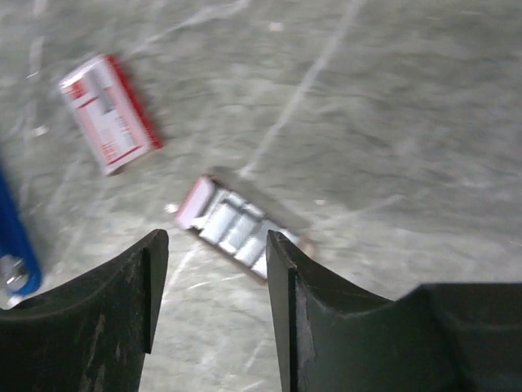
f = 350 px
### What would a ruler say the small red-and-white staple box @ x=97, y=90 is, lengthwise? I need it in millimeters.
68 mm

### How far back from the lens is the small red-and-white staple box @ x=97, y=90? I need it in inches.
8.7 in

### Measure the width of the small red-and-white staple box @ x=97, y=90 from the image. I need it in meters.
0.040 m

